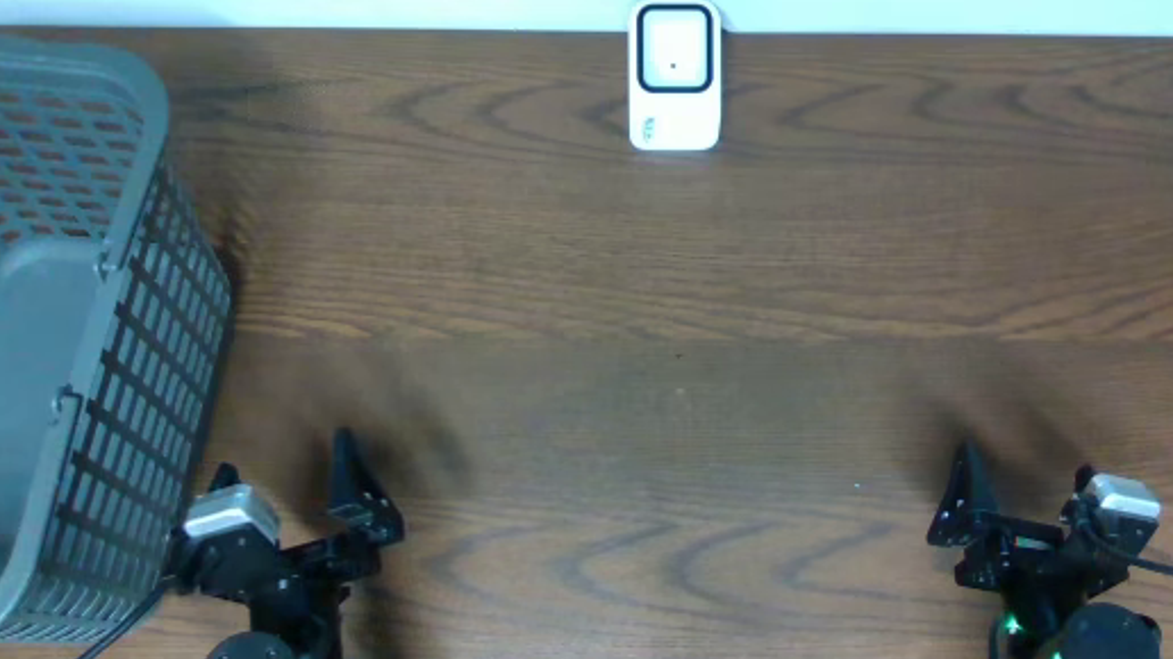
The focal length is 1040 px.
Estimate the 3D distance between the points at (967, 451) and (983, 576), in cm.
9.3
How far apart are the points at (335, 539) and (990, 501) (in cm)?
44.2
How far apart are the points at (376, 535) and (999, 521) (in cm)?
42.7
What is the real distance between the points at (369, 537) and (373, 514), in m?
0.031
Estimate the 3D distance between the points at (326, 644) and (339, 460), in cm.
12.2
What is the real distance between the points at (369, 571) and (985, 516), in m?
0.425
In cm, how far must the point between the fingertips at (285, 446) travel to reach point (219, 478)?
5.0
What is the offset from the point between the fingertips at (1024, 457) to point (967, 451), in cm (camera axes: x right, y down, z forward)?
-4.9, -0.6, -1.9
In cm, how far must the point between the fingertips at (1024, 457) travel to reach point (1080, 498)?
5.4
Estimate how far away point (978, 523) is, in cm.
71.4
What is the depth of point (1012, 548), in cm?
70.1
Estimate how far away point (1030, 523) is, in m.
0.714
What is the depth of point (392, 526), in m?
0.715
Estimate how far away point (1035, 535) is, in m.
0.710
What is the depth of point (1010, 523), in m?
0.709
